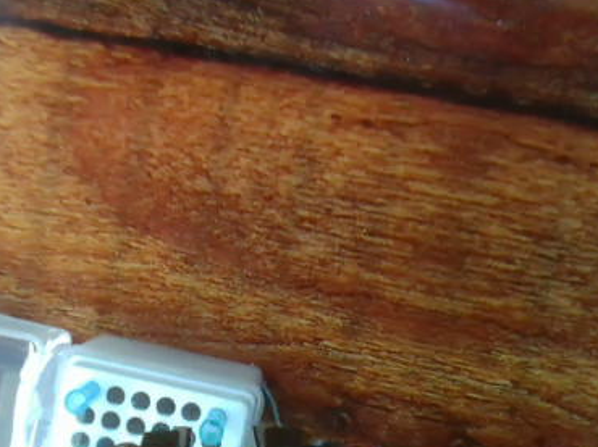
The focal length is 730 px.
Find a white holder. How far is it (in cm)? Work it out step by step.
Pixel: (143, 412)
Edges: (55, 406), (262, 395)
Size in pixels = sqrt((262 - 55)**2 + (406 - 395)**2) = 207 px
Actual size ~ 8.5 cm
Distance = focal length * actual size / size in pixels = 730 * 8.5 / 207 = 30.0 cm
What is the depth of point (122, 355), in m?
0.316
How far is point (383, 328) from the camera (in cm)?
34.5
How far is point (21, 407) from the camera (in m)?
0.359
